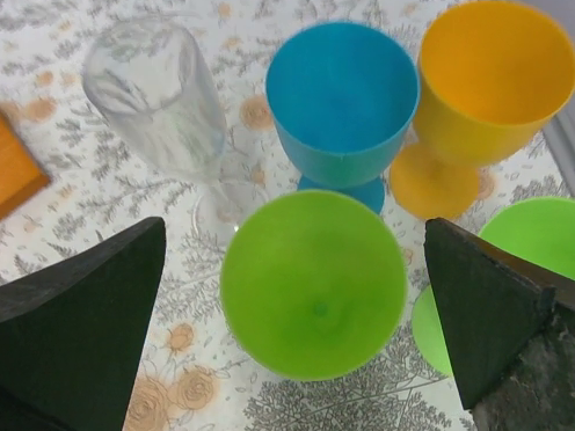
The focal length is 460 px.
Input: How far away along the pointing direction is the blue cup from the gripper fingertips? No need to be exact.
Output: 15 cm
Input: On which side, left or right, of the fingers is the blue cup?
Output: right
